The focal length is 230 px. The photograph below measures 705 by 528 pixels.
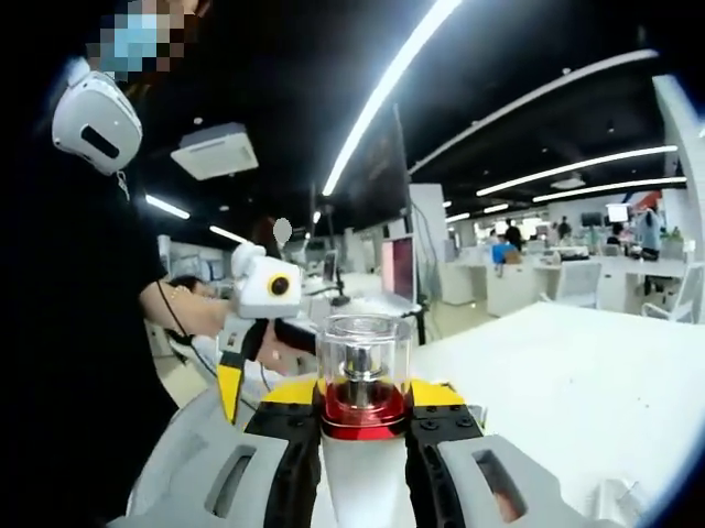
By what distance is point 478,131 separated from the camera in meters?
2.665

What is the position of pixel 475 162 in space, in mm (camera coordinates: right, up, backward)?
(2118, 2190, -3789)

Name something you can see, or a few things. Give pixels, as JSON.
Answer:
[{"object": "clear cap", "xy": [361, 347]}, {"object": "person", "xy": [99, 363]}]

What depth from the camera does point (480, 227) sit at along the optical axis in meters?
5.034

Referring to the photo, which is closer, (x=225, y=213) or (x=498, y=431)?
(x=498, y=431)

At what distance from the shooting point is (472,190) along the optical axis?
5.081 meters

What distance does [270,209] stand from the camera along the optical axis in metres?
5.006

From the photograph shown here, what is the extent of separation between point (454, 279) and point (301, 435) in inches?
160.23

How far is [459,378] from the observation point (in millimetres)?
503

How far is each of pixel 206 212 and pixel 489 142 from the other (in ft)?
19.337

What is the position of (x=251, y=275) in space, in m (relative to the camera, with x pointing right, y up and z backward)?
(-0.120, -0.001, -0.224)

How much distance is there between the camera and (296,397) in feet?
0.270

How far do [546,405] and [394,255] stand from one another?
28.48 inches

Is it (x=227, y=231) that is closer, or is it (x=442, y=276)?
(x=442, y=276)

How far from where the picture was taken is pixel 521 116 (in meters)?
2.027

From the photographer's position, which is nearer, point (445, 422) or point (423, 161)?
point (445, 422)

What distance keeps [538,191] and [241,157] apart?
6164mm

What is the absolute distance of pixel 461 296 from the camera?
12.528 feet
